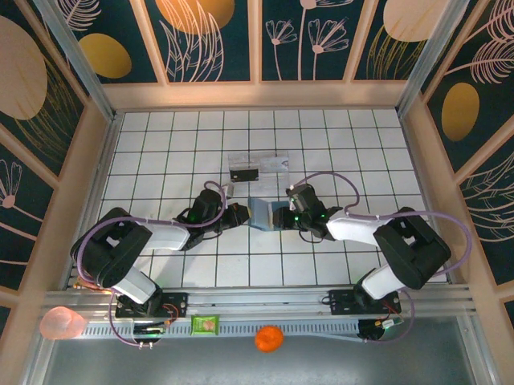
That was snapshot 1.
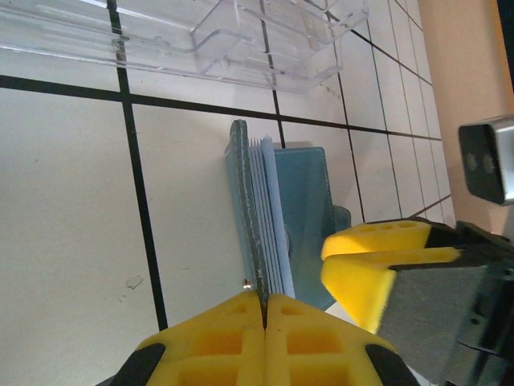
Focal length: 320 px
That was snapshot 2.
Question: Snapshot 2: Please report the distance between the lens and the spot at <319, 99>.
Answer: About 0.241 m

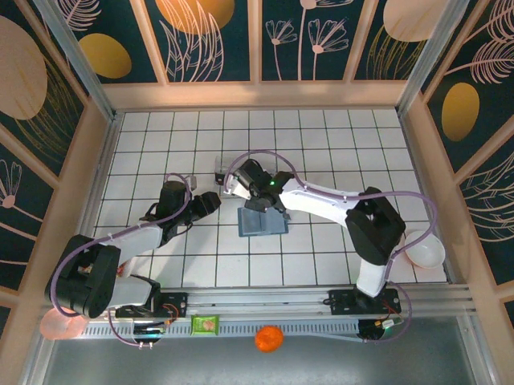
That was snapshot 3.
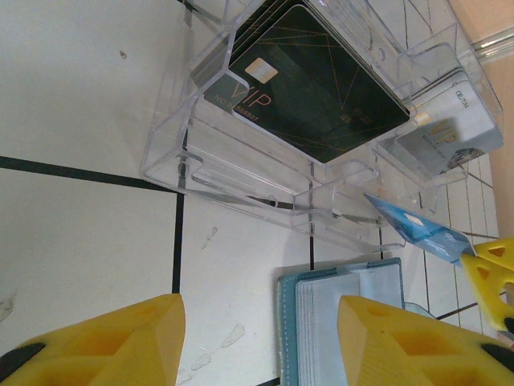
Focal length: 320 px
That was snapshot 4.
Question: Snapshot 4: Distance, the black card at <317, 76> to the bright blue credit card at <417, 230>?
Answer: About 0.106 m

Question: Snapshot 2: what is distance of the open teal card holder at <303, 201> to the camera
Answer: About 0.194 m

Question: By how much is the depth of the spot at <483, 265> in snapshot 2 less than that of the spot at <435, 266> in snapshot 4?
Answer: 0.233 m

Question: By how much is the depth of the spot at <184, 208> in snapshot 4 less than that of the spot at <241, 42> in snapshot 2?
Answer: 0.028 m

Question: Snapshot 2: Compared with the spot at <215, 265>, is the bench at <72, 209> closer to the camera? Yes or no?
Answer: Yes

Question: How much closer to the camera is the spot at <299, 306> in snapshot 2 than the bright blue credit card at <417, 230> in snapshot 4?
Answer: 0.097 m

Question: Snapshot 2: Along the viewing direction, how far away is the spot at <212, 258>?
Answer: About 0.144 m

